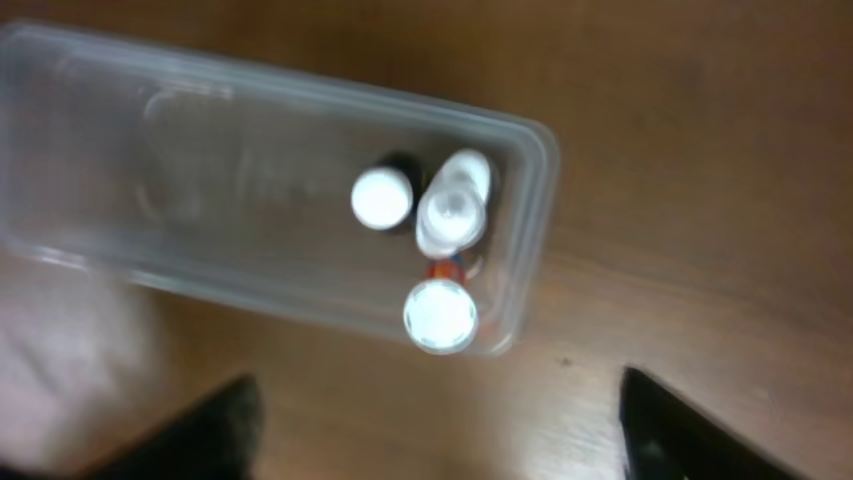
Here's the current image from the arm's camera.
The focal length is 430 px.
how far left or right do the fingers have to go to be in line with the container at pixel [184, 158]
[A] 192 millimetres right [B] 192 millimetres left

B

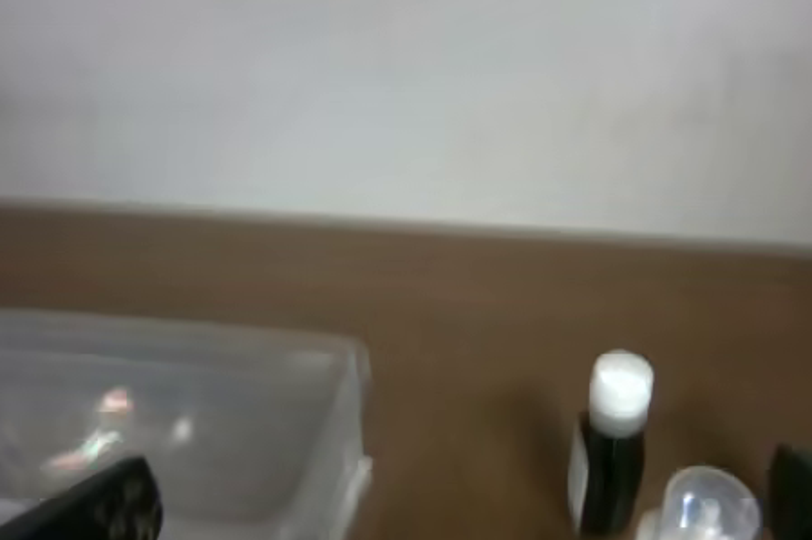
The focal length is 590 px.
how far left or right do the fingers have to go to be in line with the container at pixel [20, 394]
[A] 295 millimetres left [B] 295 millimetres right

A

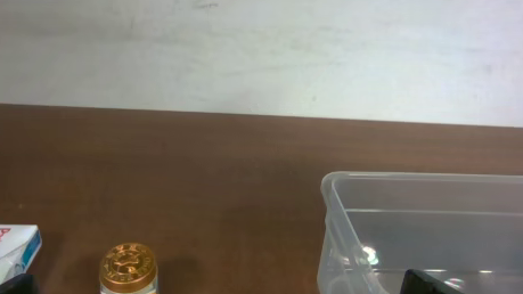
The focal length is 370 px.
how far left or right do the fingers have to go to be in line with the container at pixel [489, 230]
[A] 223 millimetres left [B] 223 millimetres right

B

